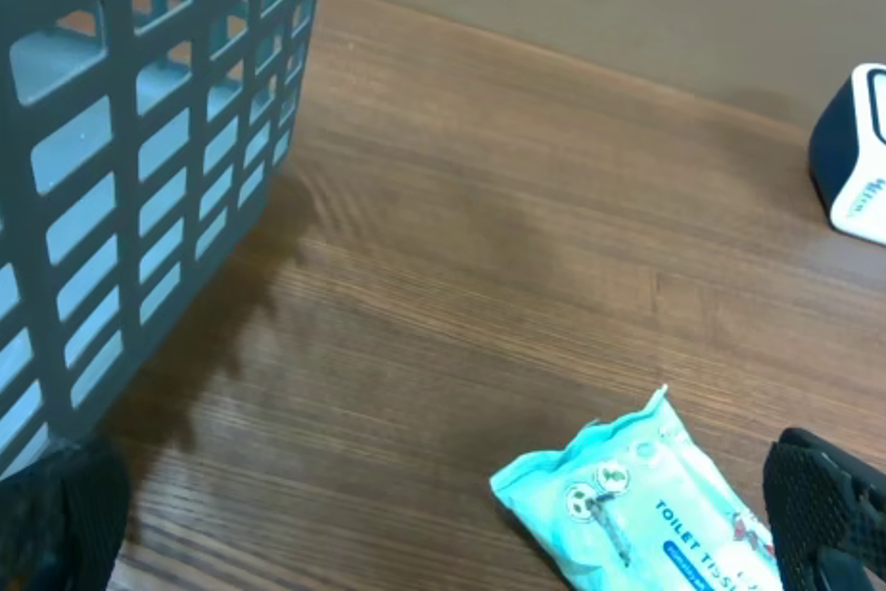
The sideways and vertical offset from the gripper's axis to the packet at <626, 503> is 6.3 cm right and 10.7 cm down.
Ignoring sideways offset, the packet at <626, 503> is ahead of the fingertips along the gripper's axis by 8.7 cm.
